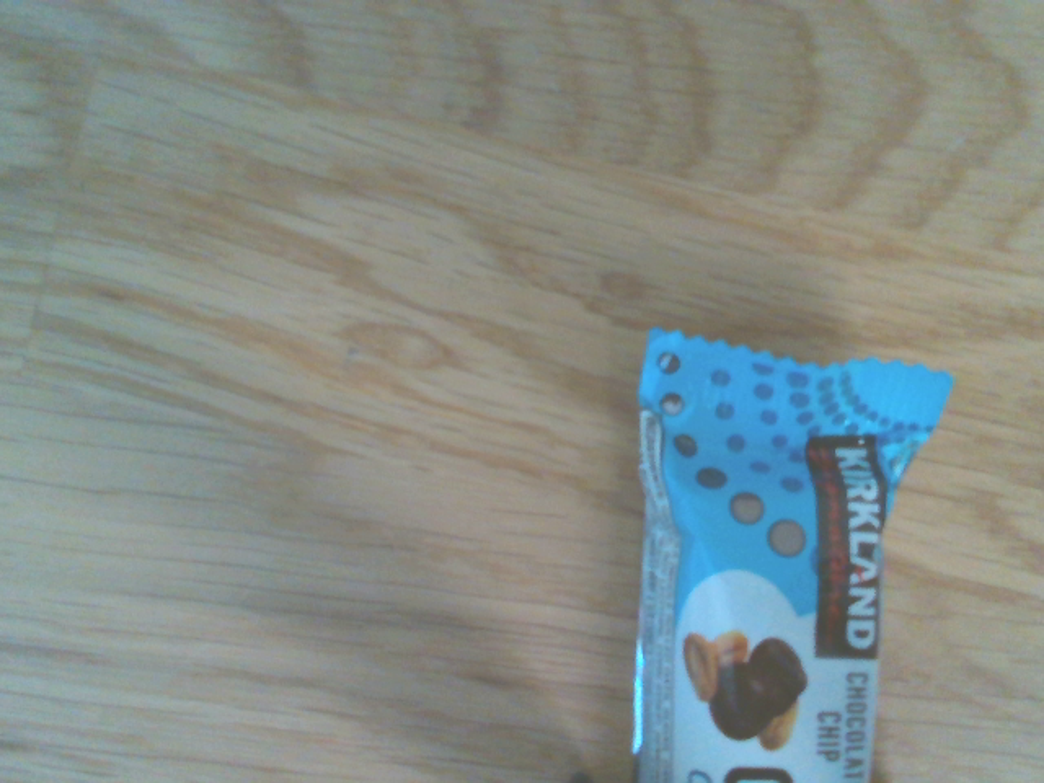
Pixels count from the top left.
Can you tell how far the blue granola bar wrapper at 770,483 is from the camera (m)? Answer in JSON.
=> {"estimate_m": 0.132}
